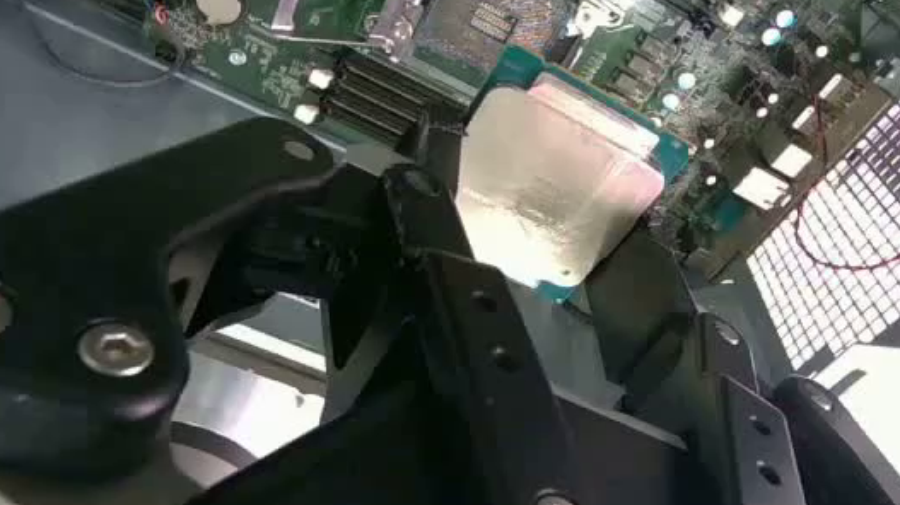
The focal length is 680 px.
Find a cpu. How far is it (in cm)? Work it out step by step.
Location: (557, 188)
Opposite edges: (464, 128), (630, 229)
Size in pixels = √((630 − 464)² + (229 − 128)²) = 194 px
Physical size ≈ 4.3 cm
Depth = focal length × physical size ÷ size in pixels = 680 × 4.3 ÷ 194 = 15.1 cm
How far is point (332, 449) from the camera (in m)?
0.067
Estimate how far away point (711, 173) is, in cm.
35.1
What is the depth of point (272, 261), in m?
0.100
